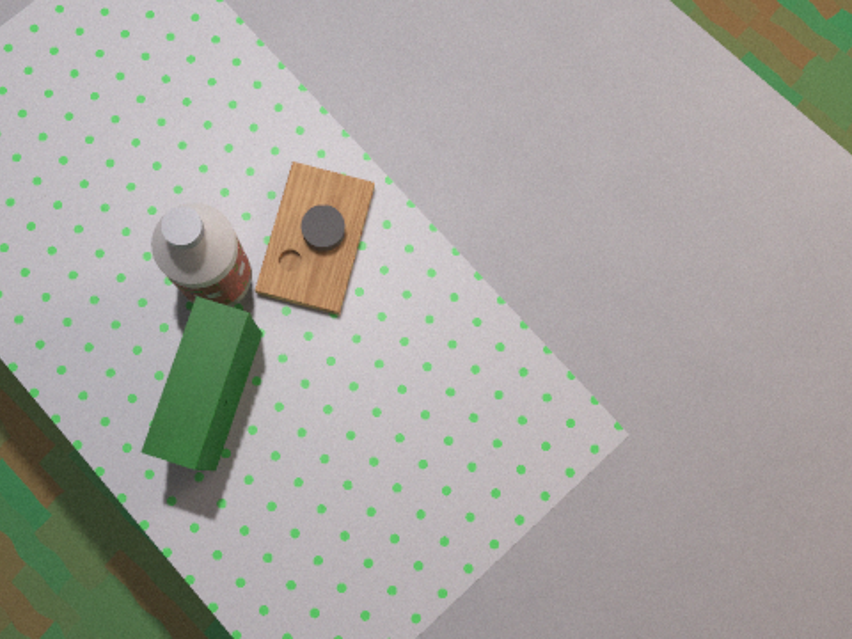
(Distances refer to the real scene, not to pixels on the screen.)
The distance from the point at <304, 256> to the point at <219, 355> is 14.8 centimeters.
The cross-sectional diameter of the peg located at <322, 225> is 4.0 centimeters.
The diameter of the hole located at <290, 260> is 2.1 centimeters.
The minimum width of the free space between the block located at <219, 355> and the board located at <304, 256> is 3.3 centimeters.
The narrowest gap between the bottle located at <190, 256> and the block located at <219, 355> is 0.8 centimeters.
